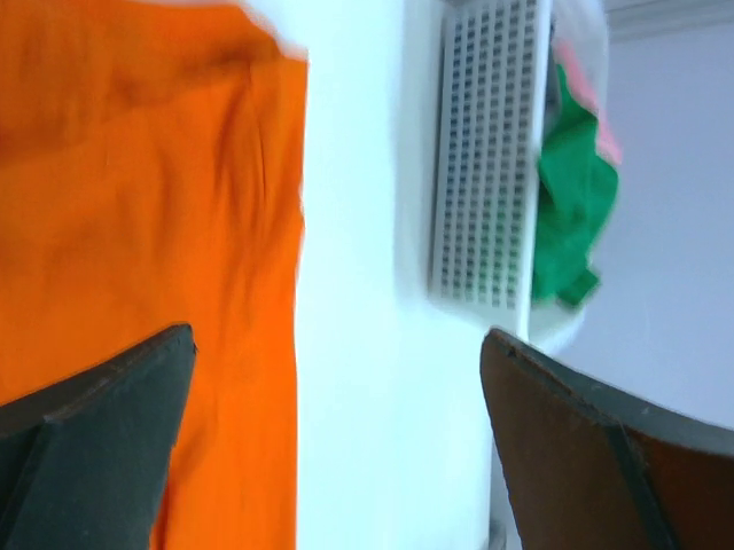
Someone facing the camera is told to glance toward the orange t-shirt @ column 71, row 131. With 12 o'clock straight ahead, should they glance nearer 9 o'clock or 3 o'clock? Answer: 3 o'clock.
Turned upside down by a half turn, would the image show the cloth @ column 582, row 151 in its left half? Answer: Yes.
If the image were flipped top to bottom before planning, on which side, right or left, would the orange t-shirt @ column 71, row 131 appear? Answer: Left.
